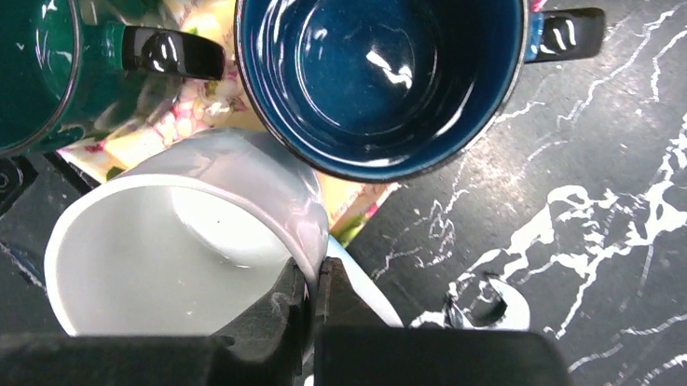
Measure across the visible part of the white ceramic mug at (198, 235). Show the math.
Actual span ~ 9.3 cm
Opposite edges: (48, 290), (319, 192)
Apparent span = sqrt((319 - 48)**2 + (290 - 192)**2) = 288 px
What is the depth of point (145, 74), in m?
0.164
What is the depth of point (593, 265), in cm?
22.6
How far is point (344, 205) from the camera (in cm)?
22.3
